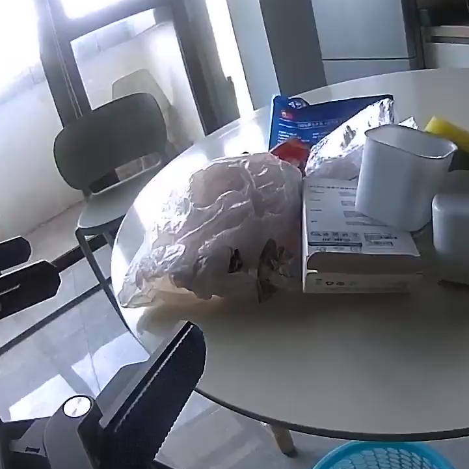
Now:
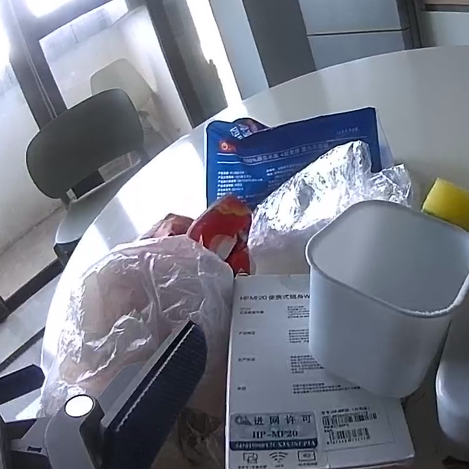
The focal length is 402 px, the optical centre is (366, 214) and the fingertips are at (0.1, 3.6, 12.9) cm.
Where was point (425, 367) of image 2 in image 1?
[426, 205]
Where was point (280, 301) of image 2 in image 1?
[334, 189]
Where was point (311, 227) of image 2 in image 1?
[354, 151]
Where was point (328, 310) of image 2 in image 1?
[372, 166]
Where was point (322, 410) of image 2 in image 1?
[364, 232]
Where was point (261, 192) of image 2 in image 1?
[313, 141]
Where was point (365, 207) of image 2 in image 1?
[392, 126]
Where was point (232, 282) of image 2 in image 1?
[302, 179]
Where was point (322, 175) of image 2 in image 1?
[361, 122]
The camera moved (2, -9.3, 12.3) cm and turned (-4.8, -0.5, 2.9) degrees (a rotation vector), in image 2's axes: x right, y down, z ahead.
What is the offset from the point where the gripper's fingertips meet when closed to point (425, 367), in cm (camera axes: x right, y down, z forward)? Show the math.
In image 1: (426, 205)
Lens distortion: large, but it mostly cancels out here
With the camera's turn undone = (426, 205) rotated by (4.8, 0.5, -2.9) degrees = (429, 168)
Shift in y = 168 − 367 = -199 px
Pixels from centre = 168 − 214 = -46 px
Depth = (focal length × move down − pixels from centre × move ahead) ÷ shift = (402 × (-9.3) − (-46) × 12.3) ÷ (-199) = (-3738.6 − (-565.8)) ÷ (-199) = -3172.8 ÷ (-199) = 15.9 cm
Right of the camera ≈ 2.5 cm
Down from the camera ≈ 6.4 cm
From the fingertips = (right, down, depth) − fingertips = (2.5, 6.4, 15.9) − (0.1, 3.6, 12.9) = (2.4, 2.8, 3.0) cm
Would the fingertips close on that exact spot? no
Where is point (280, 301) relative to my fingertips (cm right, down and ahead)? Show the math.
In image 1: (334, 189)
Lens distortion: small
With the camera's turn undone = (334, 189) rotated by (4.8, 0.5, -2.9) degrees = (335, 157)
Shift in y = 157 − 301 = -144 px
Pixels from centre = 157 − 214 = -57 px
Depth = (focal length × move down − pixels from centre × move ahead) ÷ shift = (402 × (-9.3) − (-57) × 12.3) ÷ (-144) = (-3738.6 − (-701.1)) ÷ (-144) = -3037.5 ÷ (-144) = 21.1 cm
Right of the camera ≈ -4.7 cm
Down from the camera ≈ 4.7 cm
From the fingertips = (right, down, depth) − fingertips = (-4.7, 4.7, 21.1) − (0.1, 3.6, 12.9) = (-4.8, 1.1, 8.2) cm
Would the fingertips close on that exact spot? no
